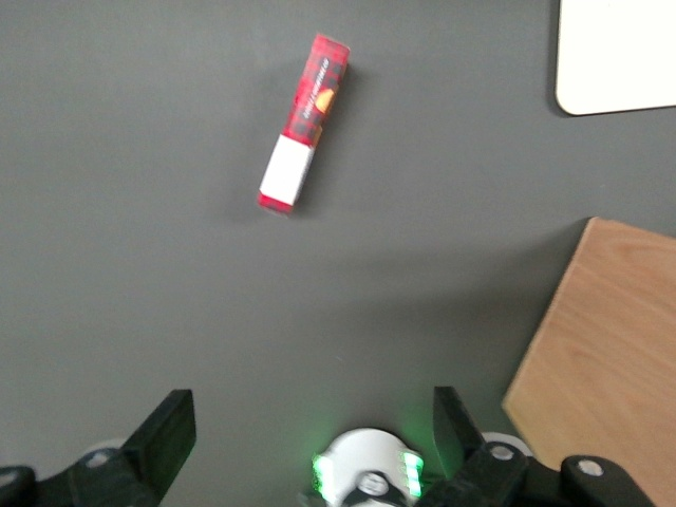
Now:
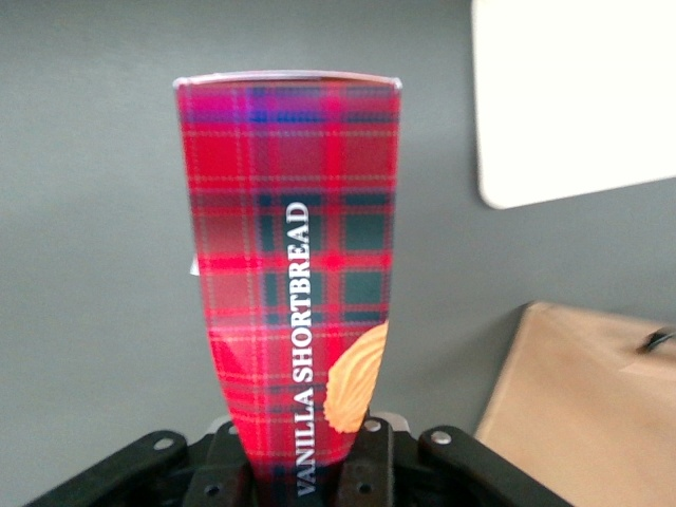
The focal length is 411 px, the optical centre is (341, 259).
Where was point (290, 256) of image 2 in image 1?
out of view
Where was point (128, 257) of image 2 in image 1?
[243, 127]
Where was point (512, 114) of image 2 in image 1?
[594, 25]
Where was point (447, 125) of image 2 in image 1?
[532, 31]
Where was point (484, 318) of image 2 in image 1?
[548, 226]
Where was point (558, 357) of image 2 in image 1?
[621, 251]
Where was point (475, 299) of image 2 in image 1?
[542, 206]
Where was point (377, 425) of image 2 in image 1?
on the gripper
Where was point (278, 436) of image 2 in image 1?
moved
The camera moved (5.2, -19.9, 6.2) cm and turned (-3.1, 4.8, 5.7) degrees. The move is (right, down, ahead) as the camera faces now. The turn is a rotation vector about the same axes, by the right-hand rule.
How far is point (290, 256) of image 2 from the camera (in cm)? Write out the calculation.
Match in image 1: out of view, so can't triangulate
Estimated depth: about 7.8 cm
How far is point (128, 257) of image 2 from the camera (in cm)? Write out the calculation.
Match in image 1: (243, 127)
Lens distortion: small
Corrected for the turn = (243, 127) rotated by (3.1, -4.8, -5.7) degrees = (189, 111)
Disparity in y = 111 - 257 = -146 px
Pixels from centre = 111 - 259 = -148 px
Depth = (focal length * move down - pixels from centre * move ahead) / disparity = (411 * (-19.9) - (-148) * 6.2) / (-146) = (-8178.9 - (-917.6)) / (-146) = -7261.3 / (-146) = 49.7 cm
